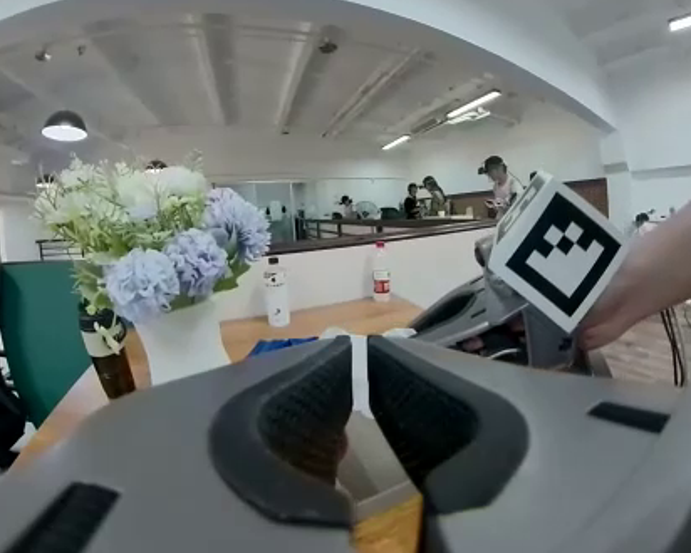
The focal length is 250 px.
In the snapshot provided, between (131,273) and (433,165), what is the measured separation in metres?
6.593

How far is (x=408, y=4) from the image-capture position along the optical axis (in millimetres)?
834

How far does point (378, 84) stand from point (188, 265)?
4.526 m

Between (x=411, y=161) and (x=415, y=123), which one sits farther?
(x=411, y=161)

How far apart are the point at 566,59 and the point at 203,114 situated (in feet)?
20.011

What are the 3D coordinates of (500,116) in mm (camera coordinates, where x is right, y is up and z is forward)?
(2898, 2826, 3550)

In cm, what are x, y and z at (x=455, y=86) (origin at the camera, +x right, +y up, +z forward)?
(194.1, 323.8, 335.0)

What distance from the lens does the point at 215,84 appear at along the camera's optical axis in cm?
323.3

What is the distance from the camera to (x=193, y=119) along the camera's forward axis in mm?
4285

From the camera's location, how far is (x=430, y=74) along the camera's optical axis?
3038 millimetres

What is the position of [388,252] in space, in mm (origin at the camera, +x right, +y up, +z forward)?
(174, 96, 1019)

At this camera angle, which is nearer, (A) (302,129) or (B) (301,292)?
(B) (301,292)

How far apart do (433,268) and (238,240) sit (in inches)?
41.34

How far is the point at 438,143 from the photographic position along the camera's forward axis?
17.441ft

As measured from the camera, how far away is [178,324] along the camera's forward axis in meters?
0.174

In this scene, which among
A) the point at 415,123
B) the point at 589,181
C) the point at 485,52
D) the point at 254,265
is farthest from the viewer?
the point at 415,123

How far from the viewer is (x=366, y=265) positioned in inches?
39.67

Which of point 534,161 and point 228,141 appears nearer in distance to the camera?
point 534,161

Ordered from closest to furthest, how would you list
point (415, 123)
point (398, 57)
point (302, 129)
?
point (398, 57) < point (415, 123) < point (302, 129)

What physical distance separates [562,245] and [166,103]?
5.721m

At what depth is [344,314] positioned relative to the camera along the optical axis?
2.931 feet

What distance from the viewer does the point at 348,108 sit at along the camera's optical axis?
4339 mm

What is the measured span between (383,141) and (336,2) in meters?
5.691
